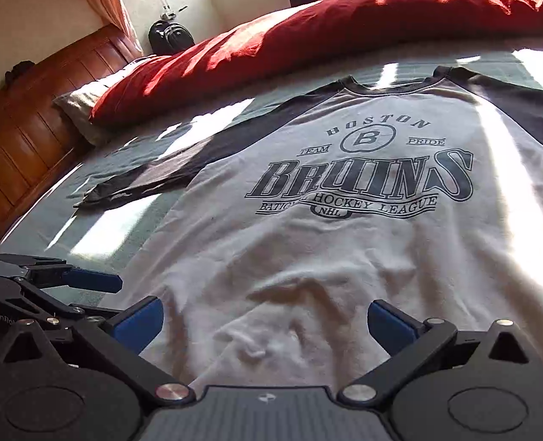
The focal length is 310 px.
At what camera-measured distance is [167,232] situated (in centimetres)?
35.4

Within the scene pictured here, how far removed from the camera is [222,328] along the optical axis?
217 mm

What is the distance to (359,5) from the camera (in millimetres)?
582

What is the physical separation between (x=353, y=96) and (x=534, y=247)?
0.35 meters

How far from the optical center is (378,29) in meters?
0.58

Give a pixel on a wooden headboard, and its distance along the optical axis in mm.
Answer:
(22, 139), 1086 mm

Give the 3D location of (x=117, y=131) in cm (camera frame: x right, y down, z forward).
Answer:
(-64.2, -37.8, 118.8)

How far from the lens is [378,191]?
0.26 m

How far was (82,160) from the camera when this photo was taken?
1.21m

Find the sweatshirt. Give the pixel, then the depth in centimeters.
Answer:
(362, 233), 23.2 centimeters

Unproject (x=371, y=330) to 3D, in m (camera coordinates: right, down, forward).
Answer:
(0.042, 0.046, 0.123)

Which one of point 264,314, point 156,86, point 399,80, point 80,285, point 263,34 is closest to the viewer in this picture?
point 264,314

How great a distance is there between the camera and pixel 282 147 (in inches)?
15.74

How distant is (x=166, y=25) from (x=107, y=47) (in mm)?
536

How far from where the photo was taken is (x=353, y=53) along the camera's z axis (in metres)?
0.64

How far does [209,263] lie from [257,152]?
192 millimetres

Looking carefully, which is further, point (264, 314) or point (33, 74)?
point (33, 74)

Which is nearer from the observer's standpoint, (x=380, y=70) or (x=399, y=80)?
(x=399, y=80)

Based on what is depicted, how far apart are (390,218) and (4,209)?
1.47 m
